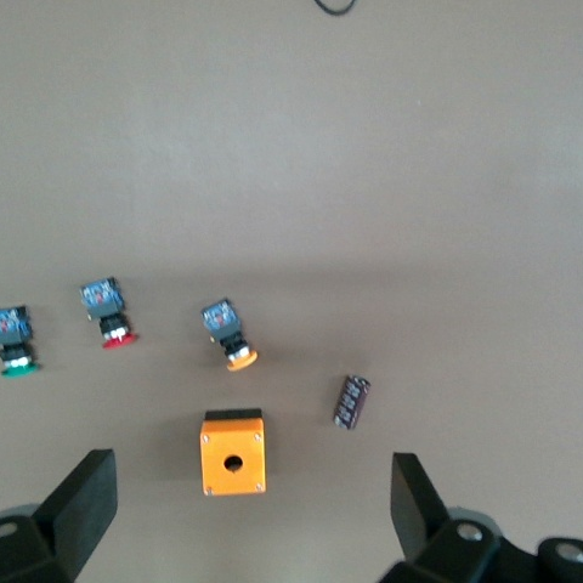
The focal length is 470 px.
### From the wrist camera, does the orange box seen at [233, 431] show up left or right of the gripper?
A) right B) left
B

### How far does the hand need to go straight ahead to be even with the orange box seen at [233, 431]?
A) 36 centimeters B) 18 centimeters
A

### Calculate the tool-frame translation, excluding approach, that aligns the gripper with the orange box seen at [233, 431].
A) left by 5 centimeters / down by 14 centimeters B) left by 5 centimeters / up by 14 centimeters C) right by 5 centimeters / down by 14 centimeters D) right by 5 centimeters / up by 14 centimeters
A

